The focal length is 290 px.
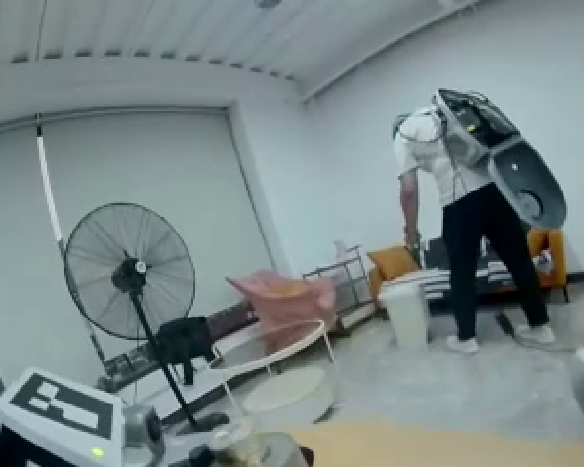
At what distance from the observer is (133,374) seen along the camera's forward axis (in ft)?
6.924

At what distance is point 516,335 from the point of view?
4.337ft

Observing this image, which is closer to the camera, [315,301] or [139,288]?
[139,288]

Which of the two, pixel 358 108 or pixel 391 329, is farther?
pixel 358 108

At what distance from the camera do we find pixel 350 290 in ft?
11.108

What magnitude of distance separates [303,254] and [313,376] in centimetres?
188.4

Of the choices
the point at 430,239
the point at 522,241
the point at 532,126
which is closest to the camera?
the point at 522,241

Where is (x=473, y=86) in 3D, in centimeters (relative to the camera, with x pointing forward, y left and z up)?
(251.7, -158.7, 151.6)

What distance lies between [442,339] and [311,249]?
6.016ft

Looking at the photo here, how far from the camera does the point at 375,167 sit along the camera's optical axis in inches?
131.91

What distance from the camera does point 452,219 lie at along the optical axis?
145.7 centimetres

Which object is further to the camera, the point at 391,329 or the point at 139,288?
the point at 391,329

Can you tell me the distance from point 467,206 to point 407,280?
1.309 metres

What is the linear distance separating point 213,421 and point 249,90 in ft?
10.440

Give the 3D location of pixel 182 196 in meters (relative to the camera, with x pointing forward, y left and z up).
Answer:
(2.843, 0.994, 0.362)

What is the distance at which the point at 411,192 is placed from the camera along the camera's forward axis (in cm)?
153.3

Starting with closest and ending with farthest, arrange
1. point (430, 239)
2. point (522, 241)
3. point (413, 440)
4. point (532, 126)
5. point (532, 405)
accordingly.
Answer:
1. point (413, 440)
2. point (532, 405)
3. point (522, 241)
4. point (532, 126)
5. point (430, 239)

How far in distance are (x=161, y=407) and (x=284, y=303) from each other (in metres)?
1.214

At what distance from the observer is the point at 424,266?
2.895m

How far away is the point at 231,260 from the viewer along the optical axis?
2.945m

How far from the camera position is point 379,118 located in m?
3.263

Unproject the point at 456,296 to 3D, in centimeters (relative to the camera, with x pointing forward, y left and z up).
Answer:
(146.9, -91.8, -31.2)

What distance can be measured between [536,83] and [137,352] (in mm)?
4035
